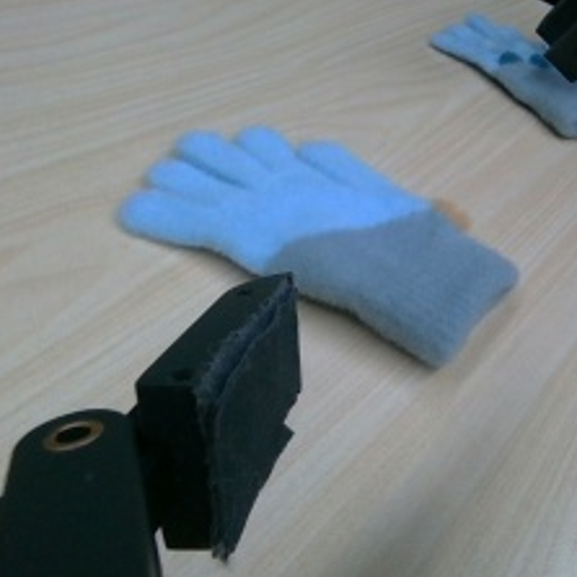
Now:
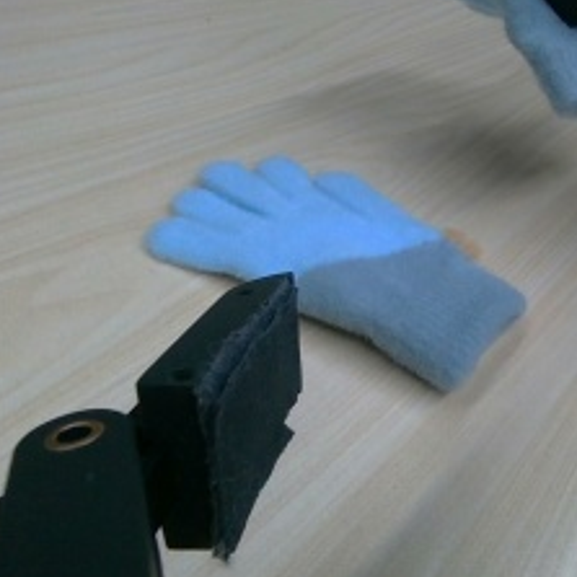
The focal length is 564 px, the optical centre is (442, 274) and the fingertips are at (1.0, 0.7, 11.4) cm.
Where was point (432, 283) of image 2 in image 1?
[420, 255]
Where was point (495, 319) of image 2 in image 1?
[487, 291]
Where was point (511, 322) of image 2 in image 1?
[503, 293]
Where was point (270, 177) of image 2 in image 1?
[250, 147]
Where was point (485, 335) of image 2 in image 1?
[476, 307]
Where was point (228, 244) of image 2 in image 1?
[206, 217]
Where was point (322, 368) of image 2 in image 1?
[305, 344]
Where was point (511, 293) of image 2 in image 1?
[503, 264]
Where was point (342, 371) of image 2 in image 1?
[327, 347]
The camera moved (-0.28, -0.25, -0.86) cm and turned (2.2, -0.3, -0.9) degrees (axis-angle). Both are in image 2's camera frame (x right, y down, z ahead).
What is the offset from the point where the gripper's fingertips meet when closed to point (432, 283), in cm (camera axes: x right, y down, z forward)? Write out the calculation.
In image 1: (420, 255)
Lens distortion: small
Without the rotation = (420, 255) rotated by (-2.2, 0.3, 0.9) degrees = (423, 276)
Shift in x = 423 − 432 = -9 px, too small to triangulate
Estimated depth ≈ 20.0 cm
Right of the camera = (x − centre x) × depth / focal length = (432 − 442) × 20.0 / 564 = -0.4 cm
Down from the camera = (y − centre y) × depth / focal length = (283 − 274) × 20.0 / 564 = 0.3 cm
Offset = (right, down, depth) − fingertips = (-0.4, 0.3, 20.0) − (1.0, 0.7, 11.4) = (-1.4, -0.4, 8.6) cm
Between the fingers? no
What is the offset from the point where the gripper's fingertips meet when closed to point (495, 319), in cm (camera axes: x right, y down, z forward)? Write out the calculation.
In image 1: (487, 291)
Lens distortion: small
Without the rotation = (487, 291) rotated by (-2.2, 0.3, 0.9) degrees = (490, 313)
Shift in y = 313 − 319 = -6 px, too small to triangulate
Estimated depth ≈ 19.7 cm
Right of the camera = (x − centre x) × depth / focal length = (495 − 442) × 19.7 / 564 = 1.9 cm
Down from the camera = (y − centre y) × depth / focal length = (319 − 274) × 19.7 / 564 = 1.6 cm
Offset = (right, down, depth) − fingertips = (1.9, 1.6, 19.7) − (1.0, 0.7, 11.4) = (0.9, 0.9, 8.3) cm
Between the fingers? no
